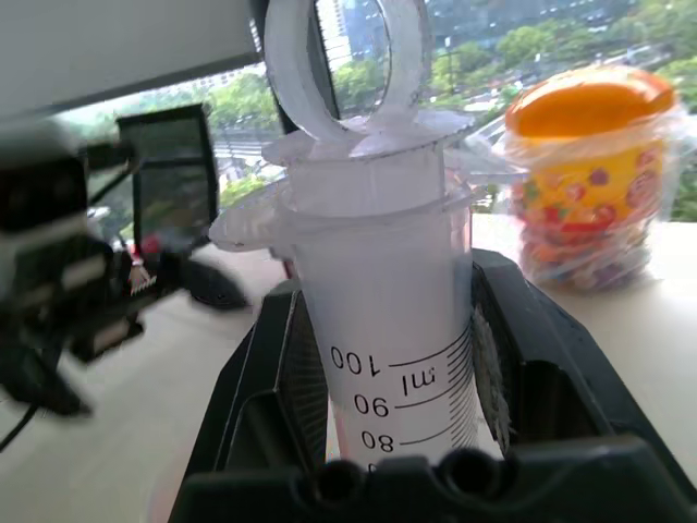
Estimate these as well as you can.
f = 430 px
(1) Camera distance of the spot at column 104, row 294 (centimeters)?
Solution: 22.4 cm.
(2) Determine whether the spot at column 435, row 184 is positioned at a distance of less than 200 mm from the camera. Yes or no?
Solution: Yes.
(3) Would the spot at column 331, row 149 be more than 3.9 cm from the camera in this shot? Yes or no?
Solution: Yes.
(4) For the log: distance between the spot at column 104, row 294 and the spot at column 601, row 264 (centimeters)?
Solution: 45.2 cm.
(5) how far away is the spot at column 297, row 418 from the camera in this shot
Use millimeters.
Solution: 68 mm.
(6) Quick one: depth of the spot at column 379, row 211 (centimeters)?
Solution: 6.9 cm.
